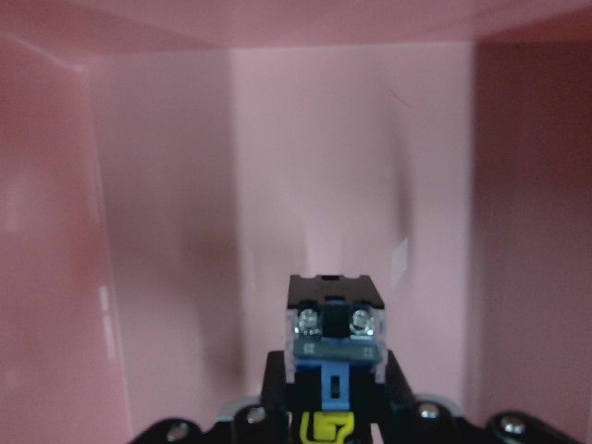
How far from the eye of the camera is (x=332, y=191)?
0.669ft

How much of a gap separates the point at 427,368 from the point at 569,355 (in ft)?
0.231

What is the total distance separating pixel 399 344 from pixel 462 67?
0.135 m

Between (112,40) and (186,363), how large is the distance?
0.158 m

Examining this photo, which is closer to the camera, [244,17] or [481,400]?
[244,17]

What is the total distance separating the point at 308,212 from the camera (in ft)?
0.675

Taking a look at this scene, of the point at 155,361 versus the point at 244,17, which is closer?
the point at 244,17

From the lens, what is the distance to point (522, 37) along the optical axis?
0.188 metres

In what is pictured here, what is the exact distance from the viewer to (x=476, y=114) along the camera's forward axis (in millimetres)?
196

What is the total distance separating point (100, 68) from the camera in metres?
0.198

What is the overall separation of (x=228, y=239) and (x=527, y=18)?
16.1 cm

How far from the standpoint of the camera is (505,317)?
21.1cm

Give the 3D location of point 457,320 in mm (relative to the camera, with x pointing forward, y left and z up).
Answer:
(212, -79, -48)

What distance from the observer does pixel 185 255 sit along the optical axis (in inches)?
8.28

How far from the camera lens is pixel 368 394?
0.129 meters

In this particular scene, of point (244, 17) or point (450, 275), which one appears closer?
point (244, 17)

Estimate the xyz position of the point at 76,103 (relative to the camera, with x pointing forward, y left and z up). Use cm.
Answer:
(20.0, 10.3, 5.6)
